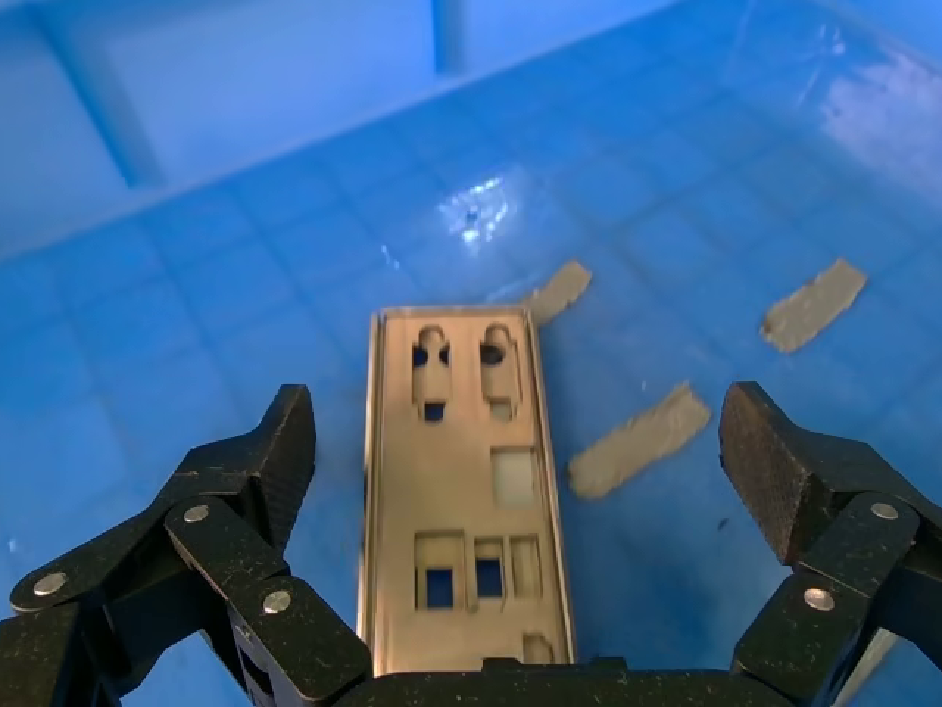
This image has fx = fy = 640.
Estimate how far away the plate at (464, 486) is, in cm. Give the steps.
Physical span: about 4.5 cm
Opposite edges: (365, 492), (555, 482)
Span in pixels = sqrt((555 - 365)^2 + (492 - 482)^2) = 190 px
Depth = focal length * physical span / span in pixels = 640 * 4.5 / 190 = 15.2 cm
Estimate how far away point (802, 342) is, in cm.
18.7
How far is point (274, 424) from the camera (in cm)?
13.1
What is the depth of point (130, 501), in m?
0.154
